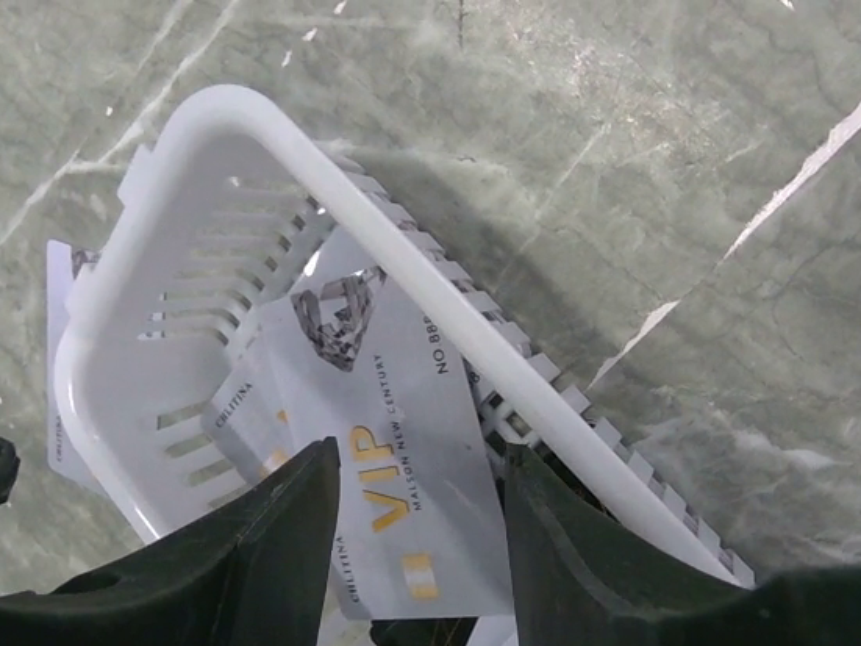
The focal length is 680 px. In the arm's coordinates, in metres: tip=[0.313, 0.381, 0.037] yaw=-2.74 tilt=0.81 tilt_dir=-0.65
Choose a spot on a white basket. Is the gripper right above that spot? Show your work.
White basket: pixel (235, 194)
Going straight down, the gripper lands at: (446, 440)
Offset right in the picture ≈ -0.046 m
Offset up in the picture ≈ 0.056 m
Picture right, in the arm's axes = (cos(yaw), sin(yaw)) = (cos(-2.74), sin(-2.74)) = (-0.920, -0.391)
Picture up, in the arm's axes = (-sin(yaw), cos(yaw)) = (0.391, -0.920)
Move = offset right · picture right + offset up · picture up = -0.046 · (-0.920, -0.391) + 0.056 · (0.391, -0.920) = (0.064, -0.034) m
Target = tip + move = (0.313, 0.381) + (0.064, -0.034) = (0.377, 0.347) m
Length of the move = √(0.064² + (-0.034)²) = 0.072 m
Lined up (within 0.02 m)? 0.072 ≥ 0.02, so no
